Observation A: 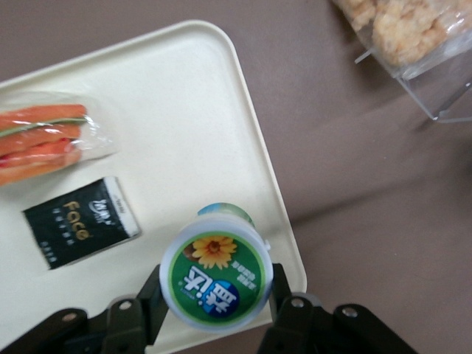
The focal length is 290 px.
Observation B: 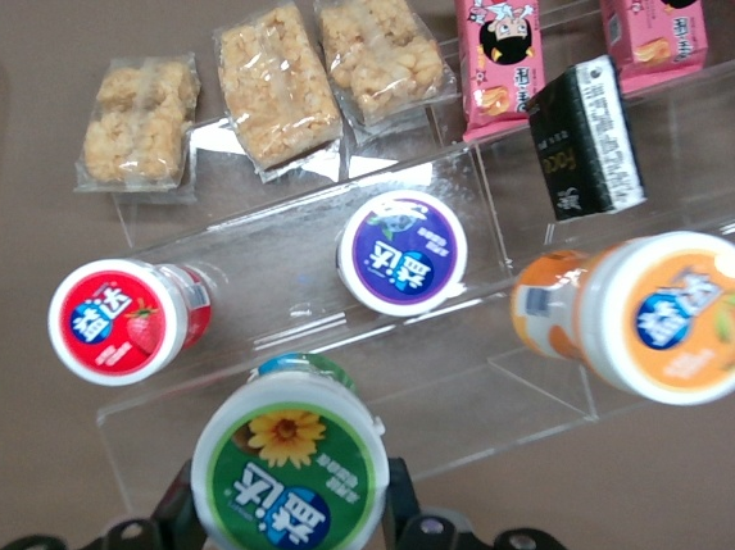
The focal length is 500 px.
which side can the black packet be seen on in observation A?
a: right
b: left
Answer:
b
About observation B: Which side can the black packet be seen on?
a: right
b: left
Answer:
a
